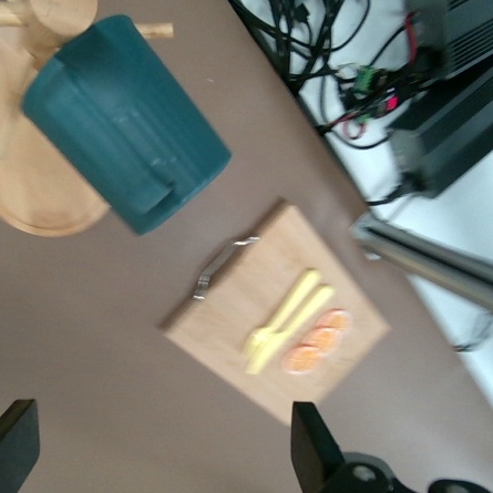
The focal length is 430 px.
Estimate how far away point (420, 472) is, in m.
1.013
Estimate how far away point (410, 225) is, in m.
0.687
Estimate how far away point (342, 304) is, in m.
0.670
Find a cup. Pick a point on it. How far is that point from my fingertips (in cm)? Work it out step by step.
Where the fingertips would meet: pixel (164, 426), depth ≈ 16.4 cm
Cup: pixel (124, 122), depth ≈ 20.7 cm
Ahead = object depth - fingertip depth = 20.7 - 16.4 = 4.3 cm
Right of the fingertips ≈ -2.2 cm
Down from the fingertips ≈ -13.1 cm
Straight-line distance = √(ahead² + right² + down²) = √(4.3² + (-2.2)² + (-13.1)²) = 14.0 cm
